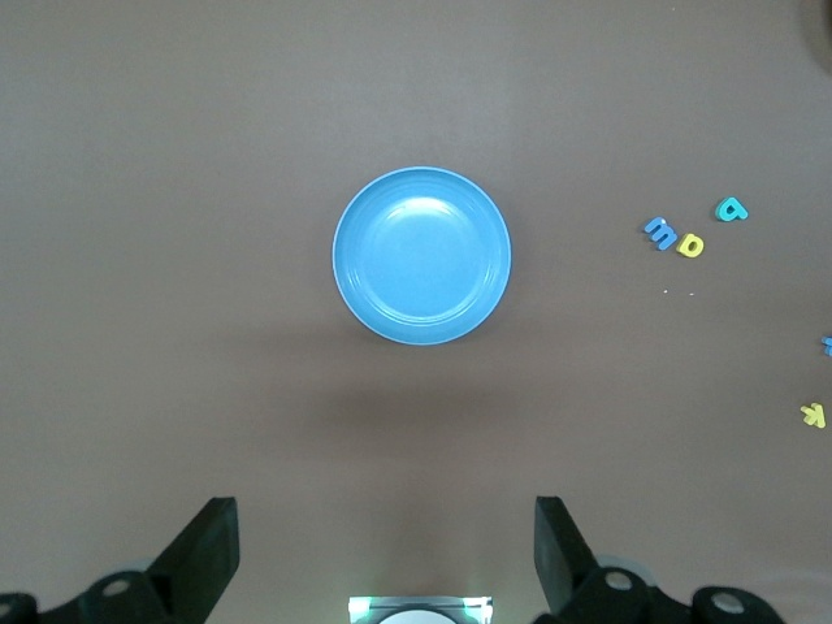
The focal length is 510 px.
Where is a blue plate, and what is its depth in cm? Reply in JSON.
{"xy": [420, 247], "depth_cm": 57.6}
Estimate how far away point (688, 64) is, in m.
0.546
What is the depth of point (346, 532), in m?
0.658
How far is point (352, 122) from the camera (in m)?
0.553
